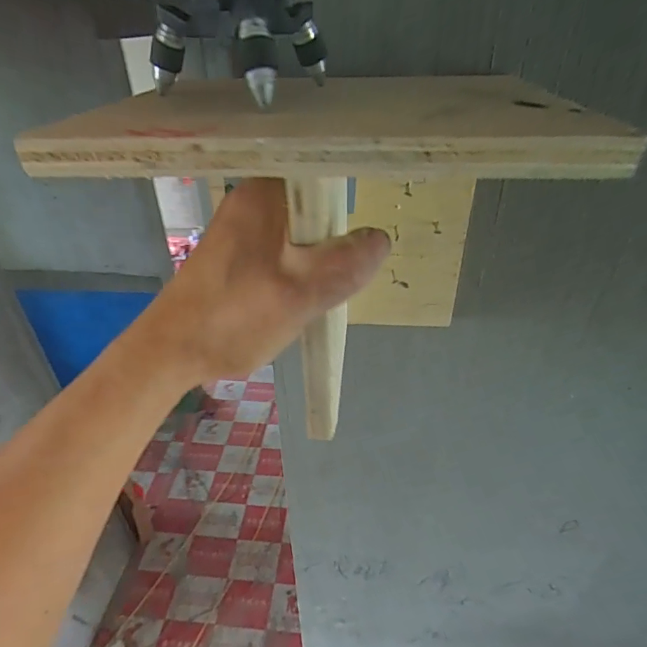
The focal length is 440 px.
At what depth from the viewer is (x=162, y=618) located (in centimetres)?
201.0

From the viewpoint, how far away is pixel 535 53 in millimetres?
281

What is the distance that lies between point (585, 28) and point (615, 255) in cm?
16.8

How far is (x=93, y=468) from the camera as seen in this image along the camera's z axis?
191mm

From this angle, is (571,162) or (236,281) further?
(236,281)

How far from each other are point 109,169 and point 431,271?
0.855 ft

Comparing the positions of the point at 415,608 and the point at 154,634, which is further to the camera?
the point at 154,634

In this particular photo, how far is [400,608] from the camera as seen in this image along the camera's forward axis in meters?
0.739

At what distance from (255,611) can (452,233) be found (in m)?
2.247

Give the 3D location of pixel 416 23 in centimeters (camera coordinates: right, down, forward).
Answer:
(6.0, -19.1, 27.9)

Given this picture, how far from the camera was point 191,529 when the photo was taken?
7.869ft

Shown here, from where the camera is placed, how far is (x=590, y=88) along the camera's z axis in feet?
0.936

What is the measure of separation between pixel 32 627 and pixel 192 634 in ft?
7.327

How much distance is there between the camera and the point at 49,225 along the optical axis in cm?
225.3

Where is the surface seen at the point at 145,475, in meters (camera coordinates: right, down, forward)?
(-1.064, 0.908, 2.623)

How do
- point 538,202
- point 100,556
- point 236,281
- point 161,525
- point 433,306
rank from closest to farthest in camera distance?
point 236,281
point 538,202
point 433,306
point 100,556
point 161,525

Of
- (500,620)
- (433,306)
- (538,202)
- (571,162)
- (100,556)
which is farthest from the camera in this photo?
(100,556)

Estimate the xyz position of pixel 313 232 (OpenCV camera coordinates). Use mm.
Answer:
(-4, -37, 179)

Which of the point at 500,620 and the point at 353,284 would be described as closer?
the point at 353,284

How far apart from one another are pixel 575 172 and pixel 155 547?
8.951 ft

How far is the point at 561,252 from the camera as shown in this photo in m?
0.355

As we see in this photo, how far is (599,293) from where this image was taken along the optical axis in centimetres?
37.4

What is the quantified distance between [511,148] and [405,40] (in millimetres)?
184
